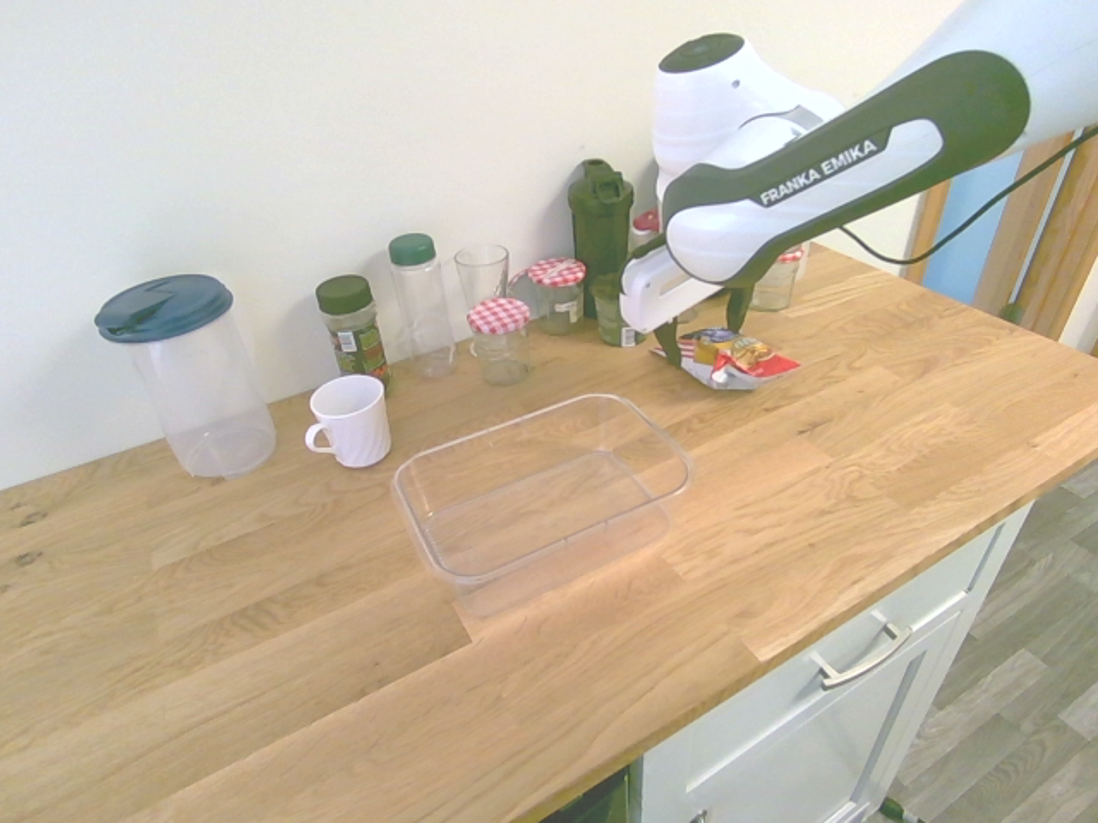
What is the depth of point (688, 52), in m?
0.536
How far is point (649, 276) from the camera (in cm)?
64.8
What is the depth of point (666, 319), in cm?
70.4
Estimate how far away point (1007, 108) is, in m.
0.335
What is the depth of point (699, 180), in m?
0.481
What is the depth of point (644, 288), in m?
0.654
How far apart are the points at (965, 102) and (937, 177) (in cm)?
4.2
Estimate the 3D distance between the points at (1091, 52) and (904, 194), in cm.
9.9
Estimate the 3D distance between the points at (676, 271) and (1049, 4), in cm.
36.6
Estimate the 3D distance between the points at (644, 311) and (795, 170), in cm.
26.6
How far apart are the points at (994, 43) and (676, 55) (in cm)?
26.0
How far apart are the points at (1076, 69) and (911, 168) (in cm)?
7.9
